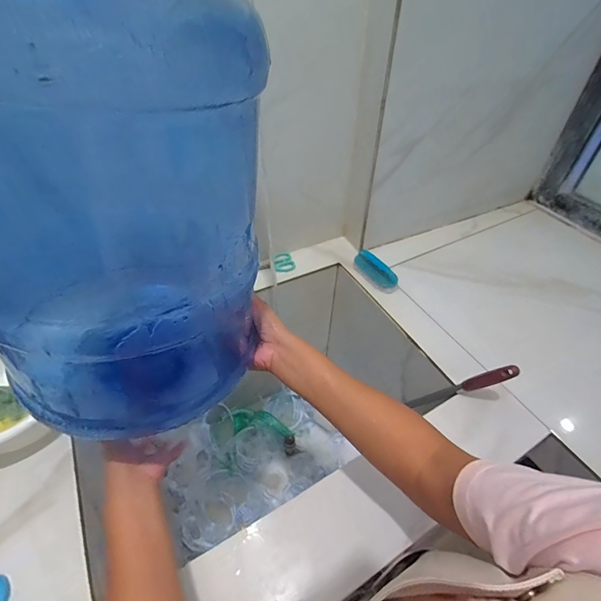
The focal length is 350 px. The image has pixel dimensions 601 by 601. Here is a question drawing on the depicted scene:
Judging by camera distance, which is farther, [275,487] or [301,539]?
[275,487]

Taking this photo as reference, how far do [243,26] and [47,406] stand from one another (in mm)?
363

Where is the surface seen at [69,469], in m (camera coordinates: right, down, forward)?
(-0.326, 0.241, 0.522)

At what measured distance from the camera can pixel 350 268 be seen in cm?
82.2

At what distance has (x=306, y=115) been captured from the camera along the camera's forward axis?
0.77 m

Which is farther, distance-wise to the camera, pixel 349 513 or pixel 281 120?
pixel 281 120

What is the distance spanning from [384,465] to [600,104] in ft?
3.17

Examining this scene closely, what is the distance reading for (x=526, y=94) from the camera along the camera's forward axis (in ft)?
2.54

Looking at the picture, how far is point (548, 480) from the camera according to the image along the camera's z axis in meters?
0.25

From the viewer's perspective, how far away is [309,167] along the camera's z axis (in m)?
0.81

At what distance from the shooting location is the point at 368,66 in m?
0.64

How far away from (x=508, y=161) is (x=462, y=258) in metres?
0.29

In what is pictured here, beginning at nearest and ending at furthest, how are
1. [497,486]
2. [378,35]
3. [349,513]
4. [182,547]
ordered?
1. [497,486]
2. [349,513]
3. [378,35]
4. [182,547]

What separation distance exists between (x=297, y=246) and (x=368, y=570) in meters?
0.71

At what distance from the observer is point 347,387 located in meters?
0.41

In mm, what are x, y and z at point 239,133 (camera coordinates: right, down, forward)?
(-50, -142, 307)

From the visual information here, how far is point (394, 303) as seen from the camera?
0.74 m

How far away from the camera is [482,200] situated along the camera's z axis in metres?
0.99

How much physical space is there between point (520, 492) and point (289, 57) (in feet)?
2.68

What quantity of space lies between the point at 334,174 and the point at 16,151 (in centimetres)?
64.0

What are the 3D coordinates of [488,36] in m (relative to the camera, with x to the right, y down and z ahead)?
(0.392, -0.545, 0.715)

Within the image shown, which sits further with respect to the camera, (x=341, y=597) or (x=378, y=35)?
(x=378, y=35)

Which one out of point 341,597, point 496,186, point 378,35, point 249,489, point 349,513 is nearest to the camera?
point 341,597
